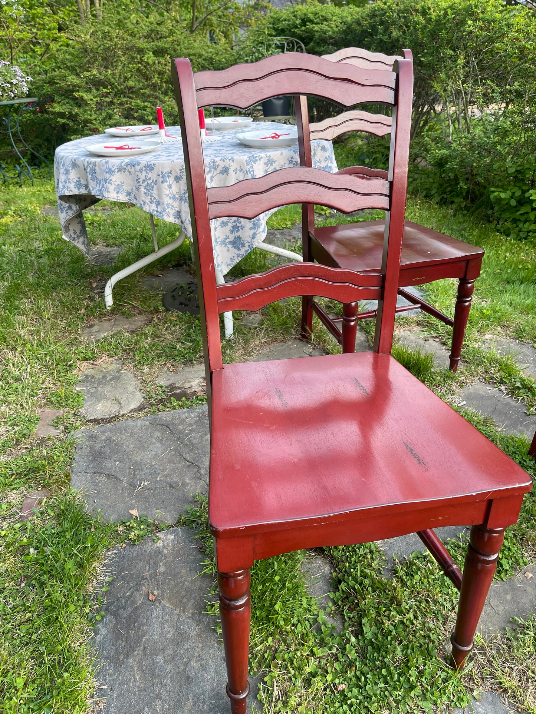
<question>Give the 3D distance separating the chair back post @ (197, 215) and the white plate @ (123, 147). In feet, please. Roughly is fine. Return JSON.</question>
<answer>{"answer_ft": 3}</answer>
<question>How far is the red wooden chair @ (368, 235) from where the picture was taken? In feet, please. Roughly is fine. Return JSON.</question>
<answer>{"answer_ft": 6}</answer>
<question>From end to end, how long is the red wooden chair @ (368, 235)? In feet, please. Roughly is fine. Return JSON.</question>
<answer>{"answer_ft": 3}</answer>
